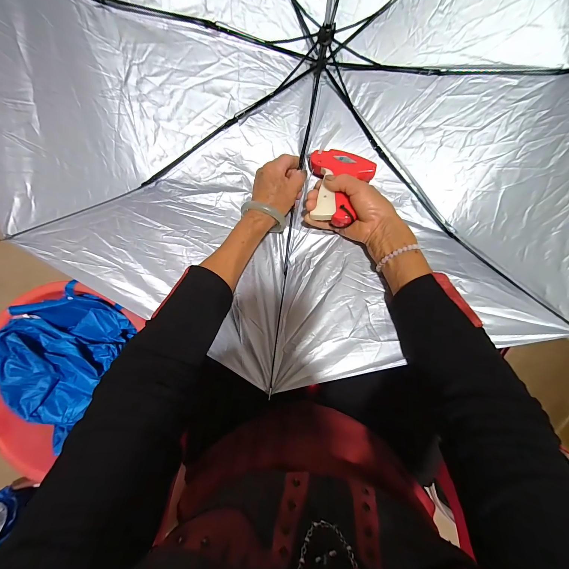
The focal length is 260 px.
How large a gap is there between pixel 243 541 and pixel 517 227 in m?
0.459

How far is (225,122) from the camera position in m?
0.413

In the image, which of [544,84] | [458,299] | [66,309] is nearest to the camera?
[458,299]

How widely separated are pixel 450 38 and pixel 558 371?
61.1 cm

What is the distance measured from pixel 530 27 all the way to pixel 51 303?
0.875 metres

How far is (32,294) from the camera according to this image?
1.612 ft

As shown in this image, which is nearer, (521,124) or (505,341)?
(505,341)

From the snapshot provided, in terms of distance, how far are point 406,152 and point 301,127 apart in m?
0.169

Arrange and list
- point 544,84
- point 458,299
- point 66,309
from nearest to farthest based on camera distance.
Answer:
point 458,299 → point 544,84 → point 66,309

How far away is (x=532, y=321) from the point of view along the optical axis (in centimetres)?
31.5

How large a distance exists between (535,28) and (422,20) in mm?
142

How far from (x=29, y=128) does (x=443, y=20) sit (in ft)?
1.873

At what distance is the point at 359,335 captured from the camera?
1.138 ft

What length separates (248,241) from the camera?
350 millimetres

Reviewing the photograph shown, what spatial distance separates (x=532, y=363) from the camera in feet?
1.768

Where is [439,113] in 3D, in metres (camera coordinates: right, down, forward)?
(0.228, -0.253, 0.391)

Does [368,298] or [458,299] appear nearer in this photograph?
[458,299]

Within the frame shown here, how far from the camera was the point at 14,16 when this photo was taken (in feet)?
1.022

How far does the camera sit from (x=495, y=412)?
227 mm

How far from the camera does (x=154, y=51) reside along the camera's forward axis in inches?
15.13

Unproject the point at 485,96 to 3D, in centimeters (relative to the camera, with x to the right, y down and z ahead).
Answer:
(28.6, -26.8, 37.7)

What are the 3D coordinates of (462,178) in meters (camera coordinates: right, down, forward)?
(0.261, -0.156, 0.388)

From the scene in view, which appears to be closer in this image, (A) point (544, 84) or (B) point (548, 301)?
(B) point (548, 301)
